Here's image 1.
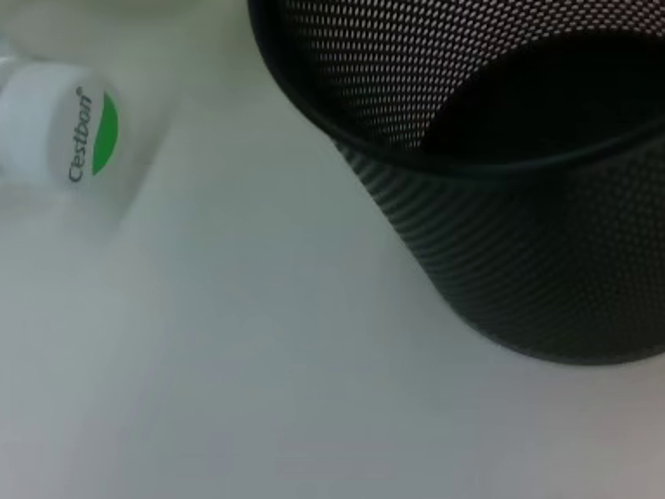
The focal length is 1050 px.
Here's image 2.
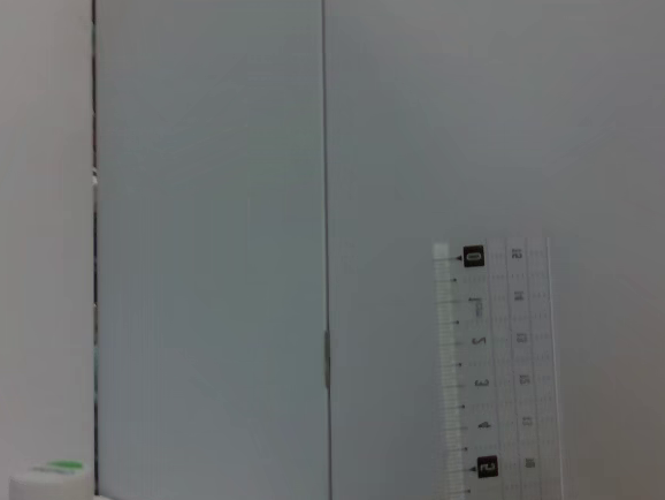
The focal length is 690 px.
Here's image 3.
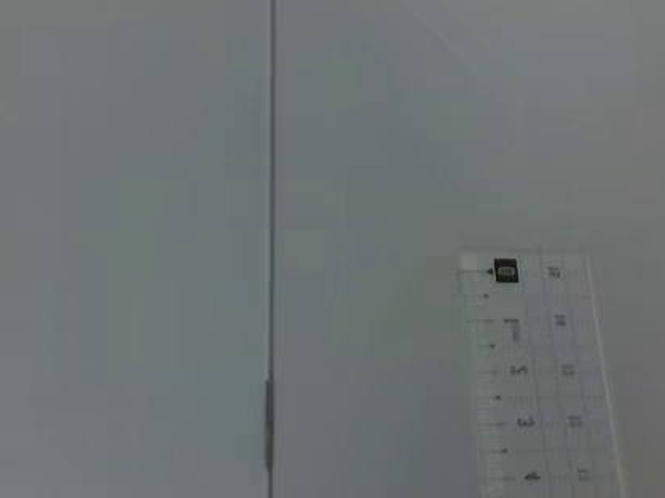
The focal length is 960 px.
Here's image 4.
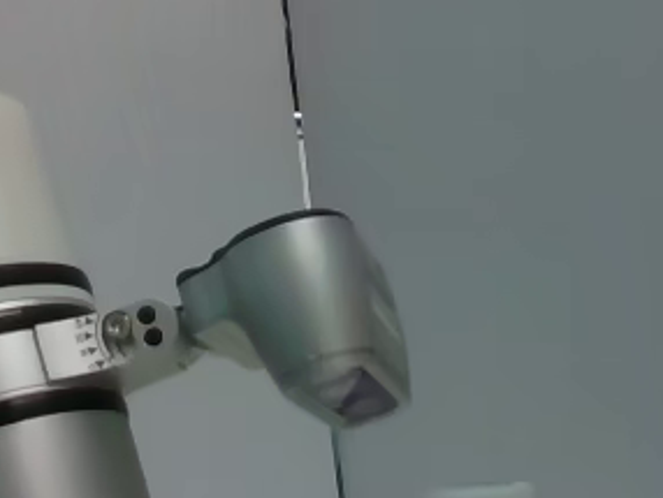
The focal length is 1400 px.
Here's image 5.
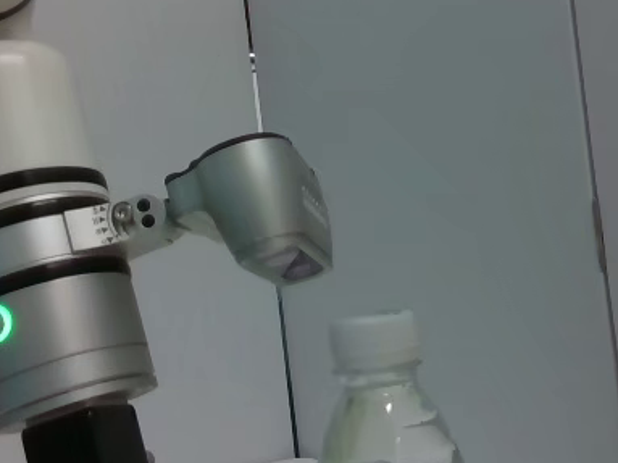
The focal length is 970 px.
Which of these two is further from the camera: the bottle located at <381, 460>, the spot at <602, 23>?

spot at <602, 23>

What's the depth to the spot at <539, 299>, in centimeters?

66.4

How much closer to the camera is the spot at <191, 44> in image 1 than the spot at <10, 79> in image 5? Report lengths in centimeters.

6.0

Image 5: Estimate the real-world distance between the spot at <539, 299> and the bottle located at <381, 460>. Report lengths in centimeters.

35.4

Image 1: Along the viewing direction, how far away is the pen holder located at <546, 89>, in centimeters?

24.9

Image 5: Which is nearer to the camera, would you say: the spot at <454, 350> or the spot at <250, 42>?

spot at <454, 350>

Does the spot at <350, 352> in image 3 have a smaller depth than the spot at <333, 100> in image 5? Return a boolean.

True

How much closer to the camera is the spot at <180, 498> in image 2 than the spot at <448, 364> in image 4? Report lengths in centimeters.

10.8

